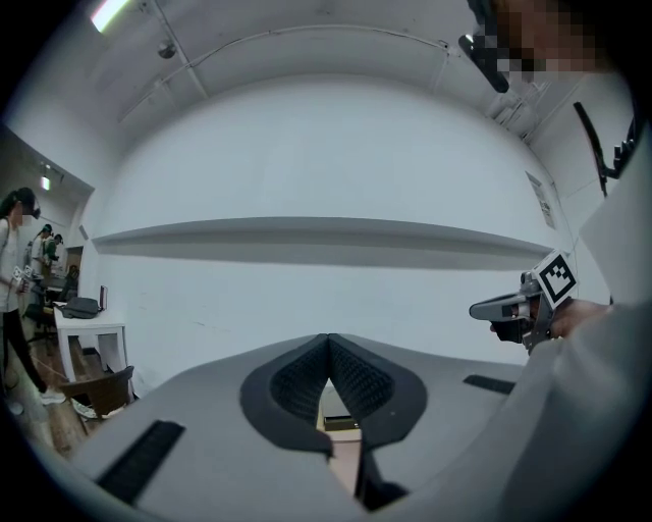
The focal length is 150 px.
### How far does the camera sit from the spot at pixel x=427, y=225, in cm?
56.7 cm

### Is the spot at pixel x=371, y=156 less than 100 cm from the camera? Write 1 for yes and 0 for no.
1

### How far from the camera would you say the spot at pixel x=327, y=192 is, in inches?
22.8 in

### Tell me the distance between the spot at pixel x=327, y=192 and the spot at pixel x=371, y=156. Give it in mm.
288 mm

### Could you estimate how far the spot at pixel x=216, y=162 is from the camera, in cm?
64.0 cm

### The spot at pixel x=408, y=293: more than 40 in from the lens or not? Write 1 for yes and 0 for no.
0

